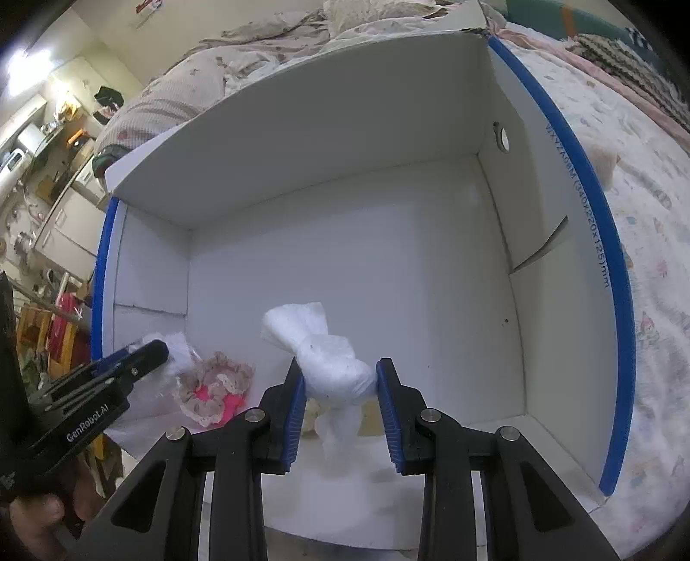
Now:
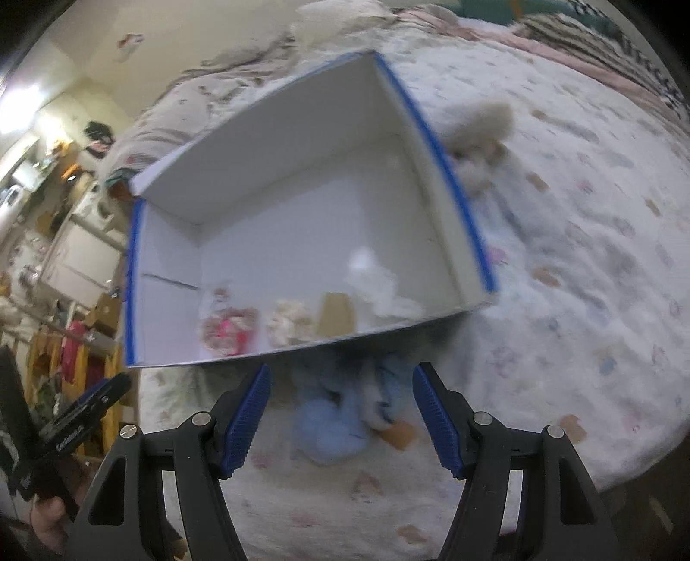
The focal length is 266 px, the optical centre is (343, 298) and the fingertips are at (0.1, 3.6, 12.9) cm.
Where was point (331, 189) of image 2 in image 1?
[377, 215]
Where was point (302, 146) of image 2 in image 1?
[345, 146]
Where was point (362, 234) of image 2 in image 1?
[414, 290]
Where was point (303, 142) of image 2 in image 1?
[349, 141]
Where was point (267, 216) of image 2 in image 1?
[282, 237]
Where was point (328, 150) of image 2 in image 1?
[379, 158]
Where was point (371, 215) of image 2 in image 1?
[433, 267]
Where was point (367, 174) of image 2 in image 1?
[431, 203]
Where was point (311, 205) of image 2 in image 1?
[345, 233]
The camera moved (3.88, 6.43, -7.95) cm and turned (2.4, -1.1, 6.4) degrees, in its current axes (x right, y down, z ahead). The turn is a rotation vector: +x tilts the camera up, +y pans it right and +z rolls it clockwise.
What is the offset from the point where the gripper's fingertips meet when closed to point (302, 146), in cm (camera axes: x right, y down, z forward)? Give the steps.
In image 1: (345, 146)
Lens distortion: too large to triangulate
Depth by eye ≈ 26.7 cm
Right of the camera ≈ -4.7 cm
Down from the camera ≈ -17.6 cm
Offset = (right, down, depth) − fingertips = (-4.7, -17.6, 26.7) − (0.1, 3.6, 12.9) = (-4.8, -21.2, 13.8) cm
Would closing now pinch that exact spot? no
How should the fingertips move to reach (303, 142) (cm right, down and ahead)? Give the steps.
In image 1: (349, 141)
Lens distortion: too large to triangulate
Depth by eye ≈ 26.2 cm
Right of the camera ≈ -4.5 cm
Down from the camera ≈ -17.8 cm
Offset = (right, down, depth) − fingertips = (-4.5, -17.8, 26.2) − (0.1, 3.6, 12.9) = (-4.6, -21.4, 13.3) cm
Would closing now pinch that exact spot? no
